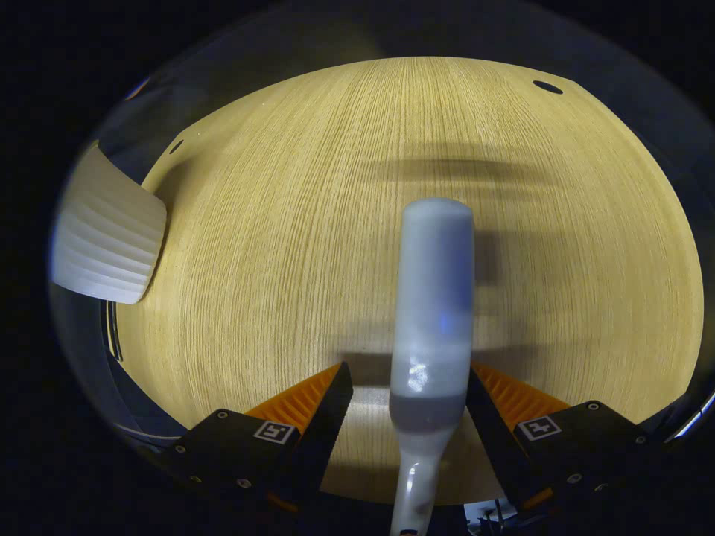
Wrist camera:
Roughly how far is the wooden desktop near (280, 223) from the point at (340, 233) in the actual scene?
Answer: 6.5 cm.
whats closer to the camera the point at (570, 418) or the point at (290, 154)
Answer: The point at (570, 418).
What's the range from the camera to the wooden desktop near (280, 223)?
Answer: 21.0 cm.
